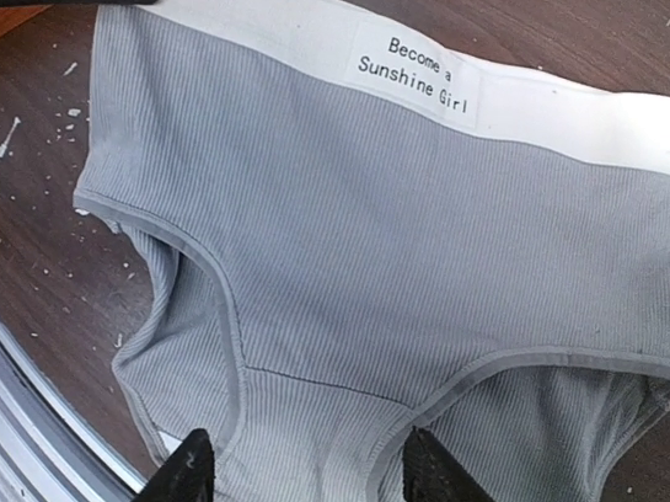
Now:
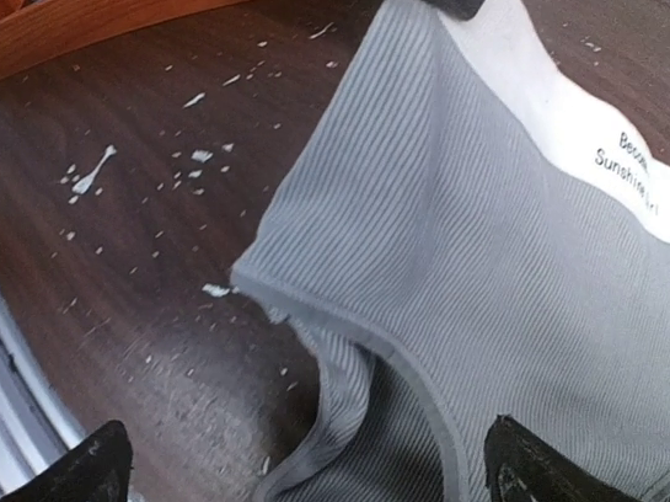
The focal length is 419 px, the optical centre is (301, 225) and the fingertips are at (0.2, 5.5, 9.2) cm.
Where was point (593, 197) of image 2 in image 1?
[360, 100]
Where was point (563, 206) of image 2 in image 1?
[325, 110]
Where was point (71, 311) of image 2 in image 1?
out of view
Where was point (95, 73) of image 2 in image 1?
[5, 59]
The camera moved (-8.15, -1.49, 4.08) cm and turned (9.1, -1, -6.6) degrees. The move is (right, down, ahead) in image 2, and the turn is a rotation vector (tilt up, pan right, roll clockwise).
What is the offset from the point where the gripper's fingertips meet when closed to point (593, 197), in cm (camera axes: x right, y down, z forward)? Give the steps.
Same point in image 1: (360, 100)
Lens distortion: too large to triangulate
Estimated depth ≈ 14.7 cm
Right of the camera ≈ 12.3 cm
Down from the camera ≈ -1.2 cm
From the fingertips = (right, down, depth) - fingertips = (12.3, -1.2, 14.7) - (0.2, 5.5, 9.2) = (12.1, -6.7, 5.5) cm
Is that point where the fingertips would close? no
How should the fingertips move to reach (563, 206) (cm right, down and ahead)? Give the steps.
Same point in image 1: (325, 110)
Lens distortion: too large to triangulate
Estimated depth ≈ 14.7 cm
Right of the camera ≈ 10.6 cm
Down from the camera ≈ -0.8 cm
From the fingertips = (right, down, depth) - fingertips = (10.6, -0.8, 14.7) - (0.2, 5.5, 9.2) = (10.4, -6.3, 5.5) cm
Is that point where the fingertips would close? no
